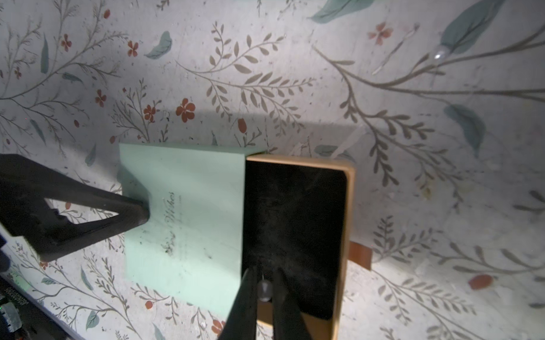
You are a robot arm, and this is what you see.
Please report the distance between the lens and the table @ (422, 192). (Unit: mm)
around 111 mm
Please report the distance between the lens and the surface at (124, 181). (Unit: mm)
around 125 mm
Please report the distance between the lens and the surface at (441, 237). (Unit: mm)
around 112 mm
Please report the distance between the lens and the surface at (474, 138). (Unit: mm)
around 102 mm
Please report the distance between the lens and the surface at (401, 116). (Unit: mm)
around 109 mm
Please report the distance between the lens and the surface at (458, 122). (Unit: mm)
around 103 mm
